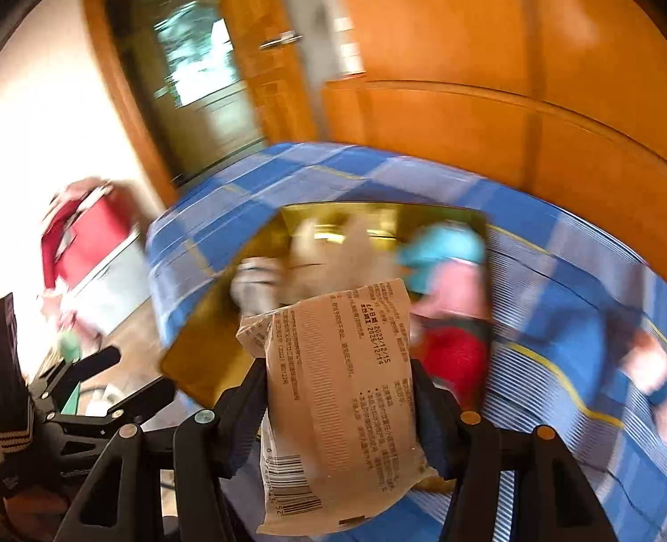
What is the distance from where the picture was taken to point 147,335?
106.0 centimetres

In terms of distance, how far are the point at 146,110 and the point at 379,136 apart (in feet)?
10.712

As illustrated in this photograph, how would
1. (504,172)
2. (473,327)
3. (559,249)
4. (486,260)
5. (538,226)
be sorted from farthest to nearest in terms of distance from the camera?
(504,172) > (538,226) > (559,249) > (486,260) > (473,327)

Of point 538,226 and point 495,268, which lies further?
point 538,226

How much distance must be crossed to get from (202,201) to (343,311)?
2.136 feet

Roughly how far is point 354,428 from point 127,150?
1.771 m

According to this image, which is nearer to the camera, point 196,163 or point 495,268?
point 495,268

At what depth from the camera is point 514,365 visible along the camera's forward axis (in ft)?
0.615

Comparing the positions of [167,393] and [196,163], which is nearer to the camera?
[167,393]

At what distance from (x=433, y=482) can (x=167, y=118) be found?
3690mm

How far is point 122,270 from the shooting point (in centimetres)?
107.4

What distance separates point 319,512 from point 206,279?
0.369 metres

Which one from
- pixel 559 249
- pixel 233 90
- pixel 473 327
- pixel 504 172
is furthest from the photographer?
pixel 233 90

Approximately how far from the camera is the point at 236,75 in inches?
106.88

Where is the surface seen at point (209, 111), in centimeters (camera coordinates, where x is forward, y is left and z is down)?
(274.4, 153.6, -200.2)

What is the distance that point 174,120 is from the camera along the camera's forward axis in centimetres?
253.6

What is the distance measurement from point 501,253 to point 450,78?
333 mm

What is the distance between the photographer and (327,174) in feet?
1.800

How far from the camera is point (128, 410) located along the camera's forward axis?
110 millimetres

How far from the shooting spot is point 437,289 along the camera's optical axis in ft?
0.733

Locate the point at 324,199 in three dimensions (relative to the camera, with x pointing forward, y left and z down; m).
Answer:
(0.475, 0.016, -0.127)

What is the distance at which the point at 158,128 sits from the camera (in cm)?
246.1

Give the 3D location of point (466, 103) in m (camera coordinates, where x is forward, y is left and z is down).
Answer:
(0.380, -0.232, -0.302)
